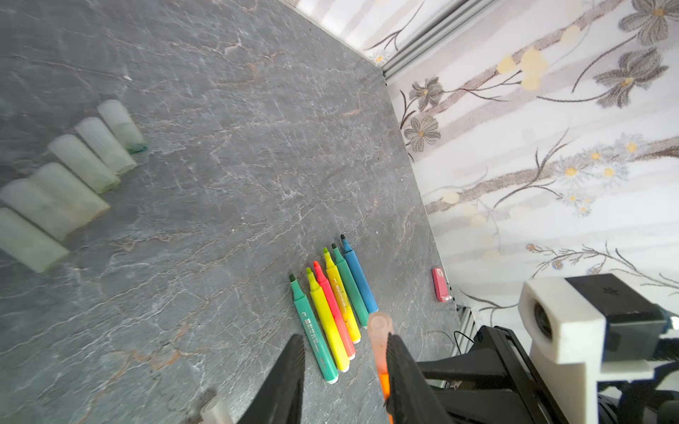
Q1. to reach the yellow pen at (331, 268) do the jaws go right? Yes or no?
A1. No

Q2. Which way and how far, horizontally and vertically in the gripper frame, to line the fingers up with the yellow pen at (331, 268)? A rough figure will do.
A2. Left 2 centimeters, then down 11 centimeters

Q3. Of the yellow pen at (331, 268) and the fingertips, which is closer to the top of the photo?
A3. The yellow pen at (331, 268)

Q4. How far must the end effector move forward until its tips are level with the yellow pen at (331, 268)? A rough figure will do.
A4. About 18 centimeters

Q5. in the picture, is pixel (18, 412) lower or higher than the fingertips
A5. Lower

